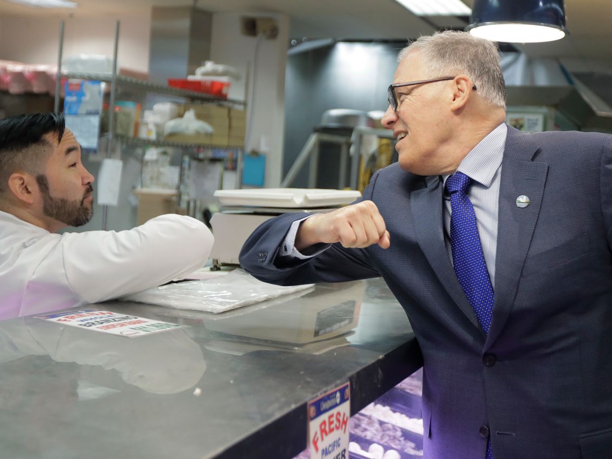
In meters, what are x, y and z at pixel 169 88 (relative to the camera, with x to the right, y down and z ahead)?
(-1.25, -1.29, 5.81)

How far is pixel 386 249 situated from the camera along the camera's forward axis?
1.45m

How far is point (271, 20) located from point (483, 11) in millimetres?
4996

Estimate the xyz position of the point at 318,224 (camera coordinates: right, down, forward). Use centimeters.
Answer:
(3, -1, 135)

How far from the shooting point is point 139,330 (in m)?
1.23

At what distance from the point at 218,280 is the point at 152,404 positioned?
108 cm

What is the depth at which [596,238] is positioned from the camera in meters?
1.28

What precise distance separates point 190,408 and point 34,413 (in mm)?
183

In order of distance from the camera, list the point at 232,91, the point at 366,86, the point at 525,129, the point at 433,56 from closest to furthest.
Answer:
the point at 433,56 < the point at 525,129 < the point at 232,91 < the point at 366,86

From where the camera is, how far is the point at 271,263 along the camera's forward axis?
4.73ft

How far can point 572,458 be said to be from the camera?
1.25 meters

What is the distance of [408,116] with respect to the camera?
1557 mm

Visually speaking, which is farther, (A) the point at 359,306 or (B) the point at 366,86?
(B) the point at 366,86

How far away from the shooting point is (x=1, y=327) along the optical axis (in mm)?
1229

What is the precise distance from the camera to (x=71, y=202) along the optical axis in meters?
1.80

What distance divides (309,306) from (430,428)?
0.41 metres

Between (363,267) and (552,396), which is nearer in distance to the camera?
(552,396)

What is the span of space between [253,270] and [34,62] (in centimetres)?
870

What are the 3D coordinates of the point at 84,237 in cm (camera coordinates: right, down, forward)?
(-54, 2, 155)

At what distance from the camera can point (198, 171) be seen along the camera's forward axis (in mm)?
6290

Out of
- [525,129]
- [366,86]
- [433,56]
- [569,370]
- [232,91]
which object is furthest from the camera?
[366,86]

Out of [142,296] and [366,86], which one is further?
[366,86]

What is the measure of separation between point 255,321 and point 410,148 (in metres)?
0.55
